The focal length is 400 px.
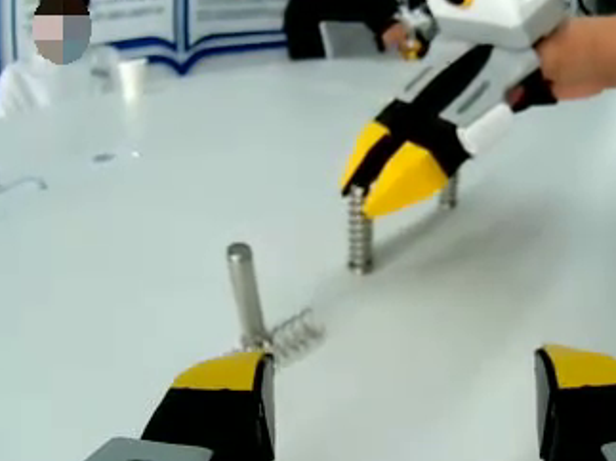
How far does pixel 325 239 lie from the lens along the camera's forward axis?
0.960 ft

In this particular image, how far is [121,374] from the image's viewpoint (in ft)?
0.60

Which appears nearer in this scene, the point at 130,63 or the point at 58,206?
the point at 58,206

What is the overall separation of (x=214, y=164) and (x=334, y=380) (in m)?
0.31

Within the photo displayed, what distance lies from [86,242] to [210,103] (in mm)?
479

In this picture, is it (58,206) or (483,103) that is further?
(58,206)

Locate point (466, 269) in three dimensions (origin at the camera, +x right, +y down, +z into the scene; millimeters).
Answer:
(101, 27, 247)

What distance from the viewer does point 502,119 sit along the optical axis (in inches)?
7.48

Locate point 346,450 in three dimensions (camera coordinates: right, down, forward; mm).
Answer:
(11, 90, 148)

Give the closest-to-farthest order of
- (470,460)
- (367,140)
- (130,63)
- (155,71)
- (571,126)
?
(470,460) < (367,140) < (571,126) < (130,63) < (155,71)

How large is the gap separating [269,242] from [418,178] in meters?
0.12

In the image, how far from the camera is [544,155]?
427 mm

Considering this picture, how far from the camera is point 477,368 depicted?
0.18 meters

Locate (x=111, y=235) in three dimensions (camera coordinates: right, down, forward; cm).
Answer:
(-16.1, 0.9, 30.3)

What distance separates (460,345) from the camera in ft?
0.63

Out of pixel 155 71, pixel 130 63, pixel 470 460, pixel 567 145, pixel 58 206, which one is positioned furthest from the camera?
pixel 155 71

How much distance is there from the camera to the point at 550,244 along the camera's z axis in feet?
0.85

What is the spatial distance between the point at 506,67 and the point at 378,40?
4.635ft

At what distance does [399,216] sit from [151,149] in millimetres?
337

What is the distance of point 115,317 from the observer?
0.22 m

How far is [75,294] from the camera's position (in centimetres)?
23.7

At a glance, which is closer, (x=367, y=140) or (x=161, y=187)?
(x=367, y=140)

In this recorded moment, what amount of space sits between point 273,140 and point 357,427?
1.324 ft
